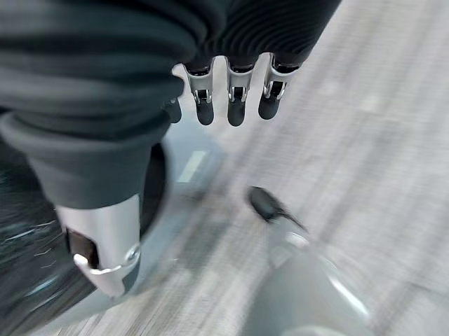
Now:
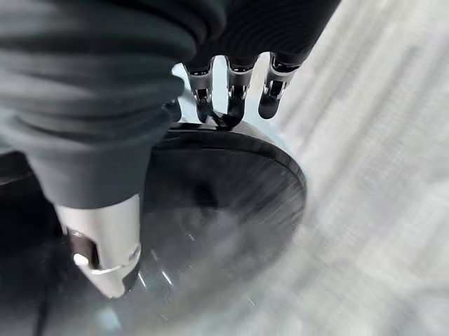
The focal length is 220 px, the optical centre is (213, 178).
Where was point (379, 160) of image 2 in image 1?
[270, 159]
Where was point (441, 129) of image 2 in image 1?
[312, 139]
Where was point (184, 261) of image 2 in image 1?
hidden
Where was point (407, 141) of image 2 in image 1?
[290, 145]
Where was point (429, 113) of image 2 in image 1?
[306, 126]
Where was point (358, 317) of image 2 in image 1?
[243, 274]
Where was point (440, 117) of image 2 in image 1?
[313, 130]
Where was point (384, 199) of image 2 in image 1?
[269, 188]
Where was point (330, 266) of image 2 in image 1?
[229, 238]
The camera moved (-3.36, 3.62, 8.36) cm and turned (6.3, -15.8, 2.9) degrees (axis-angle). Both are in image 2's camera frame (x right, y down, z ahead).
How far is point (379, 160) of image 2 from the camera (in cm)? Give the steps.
In image 1: (270, 159)
Lens distortion: small
With the camera's turn undone = (270, 159) rotated by (-6.3, 15.8, -2.9) degrees = (341, 178)
Disparity in x = 341 - 379 = -38 px
Pixels from centre = 341 - 213 = 128 px
Depth = (focal length * move right - pixels from centre * move ahead) / disparity = (220 * (-3.36) - 128 * 8.36) / (-38) = (-739.2 - 1070.08) / (-38) = -1809.28 / (-38) = 47.6 cm
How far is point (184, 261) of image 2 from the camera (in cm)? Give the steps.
In image 1: hidden, so can't triangulate
Depth ~ 23.3 cm
